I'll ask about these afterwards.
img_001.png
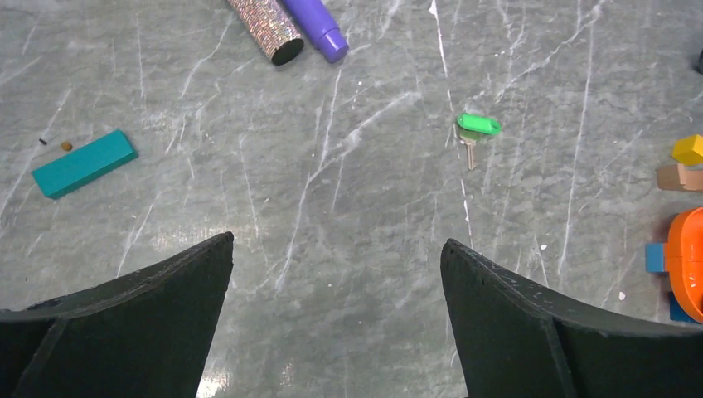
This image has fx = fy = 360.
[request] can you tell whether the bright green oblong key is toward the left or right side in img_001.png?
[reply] Right
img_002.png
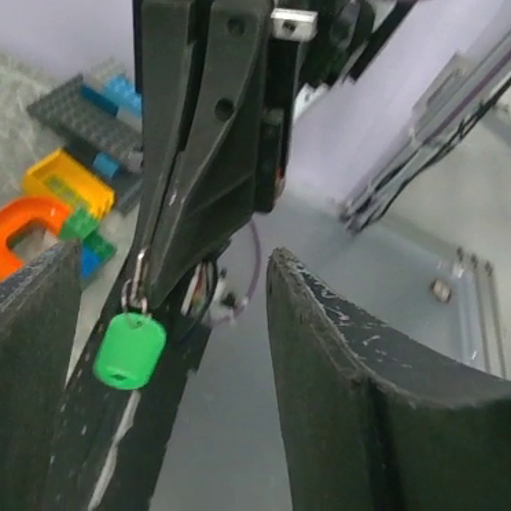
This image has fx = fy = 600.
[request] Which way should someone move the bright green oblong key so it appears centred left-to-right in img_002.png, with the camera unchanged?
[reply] Right
